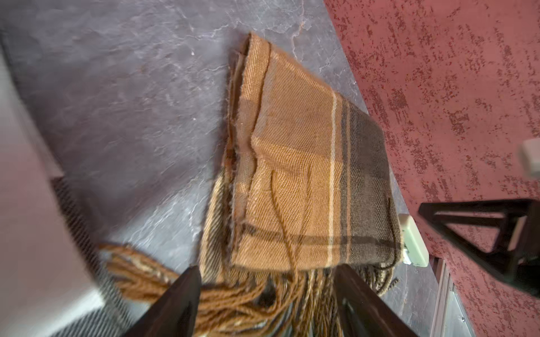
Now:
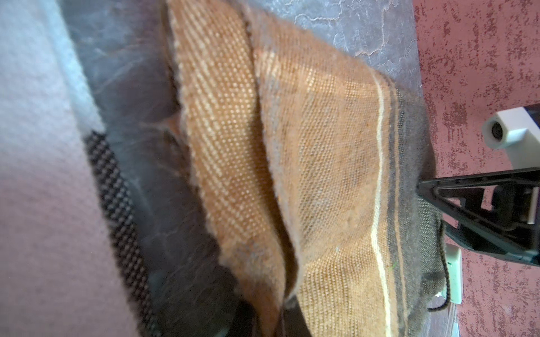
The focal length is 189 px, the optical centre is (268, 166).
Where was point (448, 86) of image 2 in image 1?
[384, 77]
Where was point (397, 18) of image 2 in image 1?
[312, 37]
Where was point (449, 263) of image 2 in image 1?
[402, 230]
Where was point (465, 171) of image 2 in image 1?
[419, 146]
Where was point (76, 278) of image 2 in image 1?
[50, 243]
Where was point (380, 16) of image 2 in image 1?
[291, 43]
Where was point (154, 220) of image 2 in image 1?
[102, 220]
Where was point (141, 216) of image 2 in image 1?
[93, 219]
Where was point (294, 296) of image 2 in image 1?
moved
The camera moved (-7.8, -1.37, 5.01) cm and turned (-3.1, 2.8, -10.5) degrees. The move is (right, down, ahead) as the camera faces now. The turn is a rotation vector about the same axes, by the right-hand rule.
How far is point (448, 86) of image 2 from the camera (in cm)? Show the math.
Same point in image 1: (384, 77)
Lens distortion: small
With the camera's turn undone = (384, 77) rotated by (3.1, -2.8, 10.5) degrees = (389, 89)
Shift in x = 389 - 448 = -59 px
Pixels from centre = 389 - 268 = 121 px
Depth = (focal length * move right - pixels from centre * move ahead) / shift = (189 * (-7.8) - 121 * 5.01) / (-59) = (-1474.2 - 606.21) / (-59) = -2080.41 / (-59) = 35.3 cm
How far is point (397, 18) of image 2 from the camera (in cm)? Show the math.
Same point in image 1: (312, 37)
Lens distortion: small, but non-square pixels can throw off triangulation
Estimated depth: about 24.9 cm
